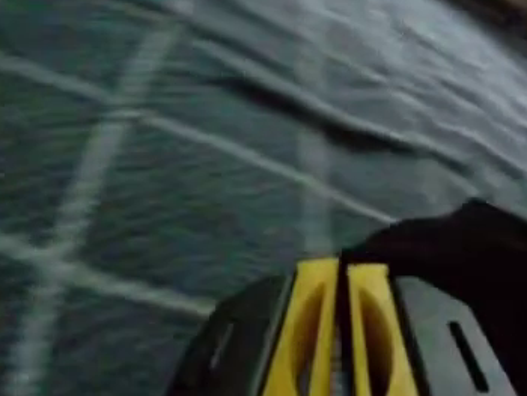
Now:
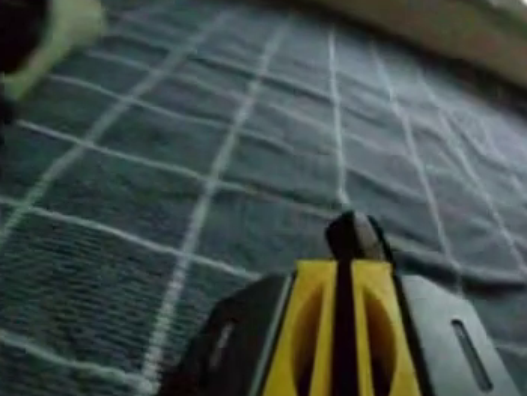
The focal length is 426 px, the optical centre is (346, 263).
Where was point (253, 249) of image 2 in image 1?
[18, 39]
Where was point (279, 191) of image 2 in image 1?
out of view
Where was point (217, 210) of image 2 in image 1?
[0, 0]
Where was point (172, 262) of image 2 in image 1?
out of view
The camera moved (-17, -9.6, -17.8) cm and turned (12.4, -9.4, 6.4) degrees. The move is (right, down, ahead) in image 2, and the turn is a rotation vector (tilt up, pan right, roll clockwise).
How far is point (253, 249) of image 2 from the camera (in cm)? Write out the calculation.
In image 1: (18, 39)
Lens distortion: too large to triangulate
Depth ≈ 60.1 cm
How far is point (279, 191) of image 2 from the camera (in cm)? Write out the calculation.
In image 1: out of view, so can't triangulate
Depth ≈ 73.6 cm
